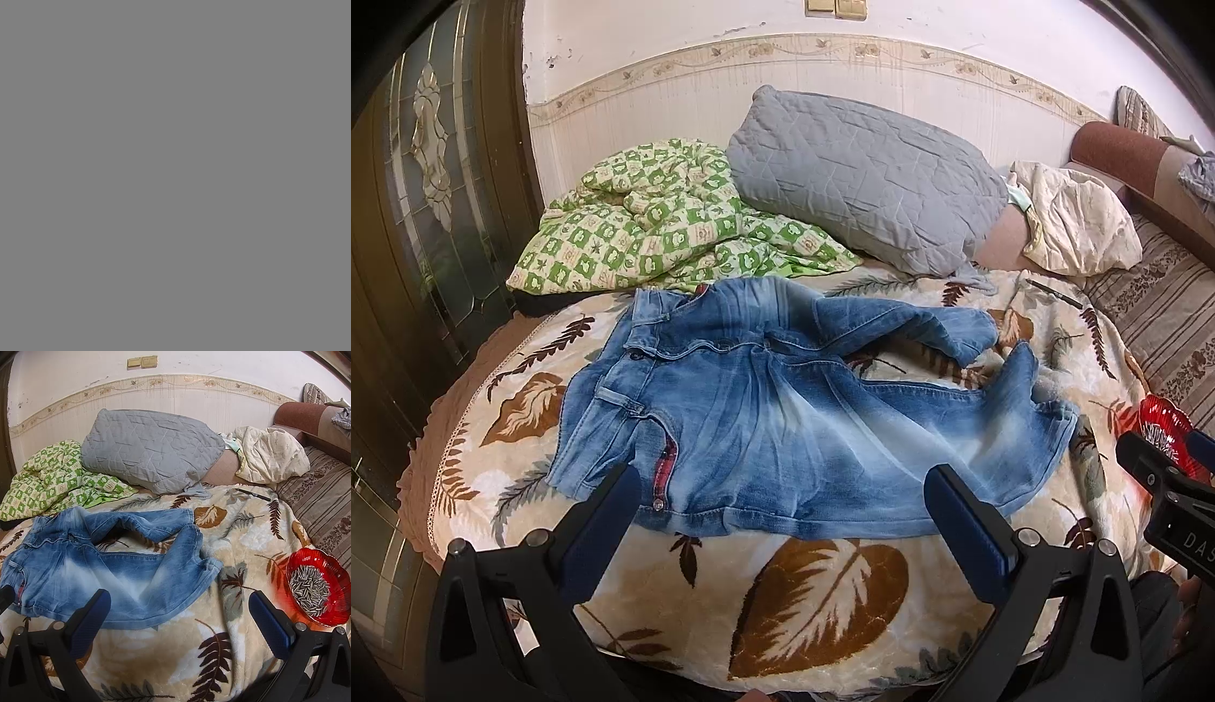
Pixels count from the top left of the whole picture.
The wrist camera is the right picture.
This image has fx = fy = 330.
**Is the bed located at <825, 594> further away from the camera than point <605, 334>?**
no

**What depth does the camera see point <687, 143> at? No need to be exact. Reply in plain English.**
Point <687, 143> appears at a camera distance of 65 centimeters.

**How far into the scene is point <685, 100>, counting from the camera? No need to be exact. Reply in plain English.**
Seen from the camera, point <685, 100> lies at a depth of 72 centimeters.

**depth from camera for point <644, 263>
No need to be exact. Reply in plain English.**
The range from the camera to point <644, 263> is 52 centimeters.

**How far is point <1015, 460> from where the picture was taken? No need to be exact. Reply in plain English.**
The estimated depth of point <1015, 460> from the camera is 24 centimeters.

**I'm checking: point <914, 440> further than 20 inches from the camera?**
no

